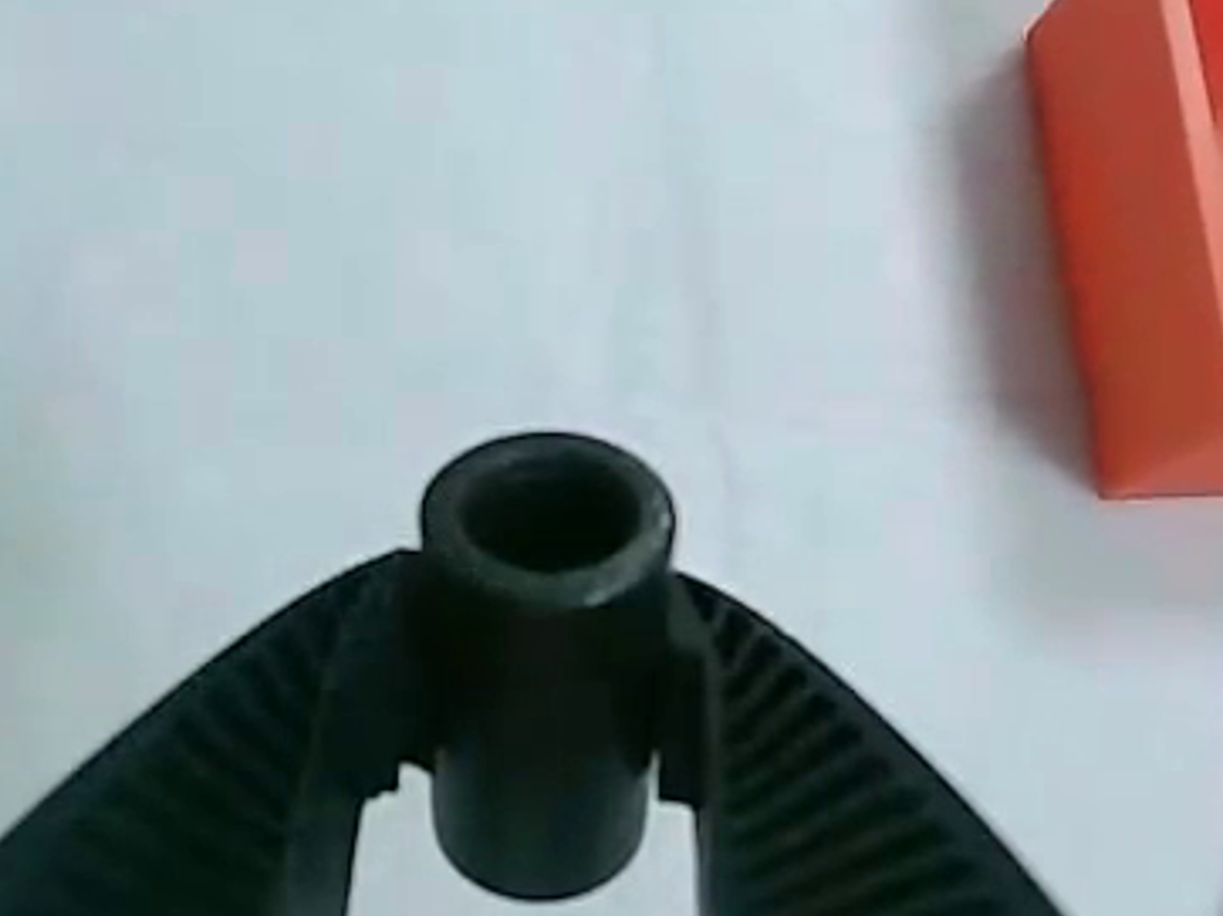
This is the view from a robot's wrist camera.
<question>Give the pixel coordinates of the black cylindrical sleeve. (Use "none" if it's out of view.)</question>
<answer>(548, 748)</answer>
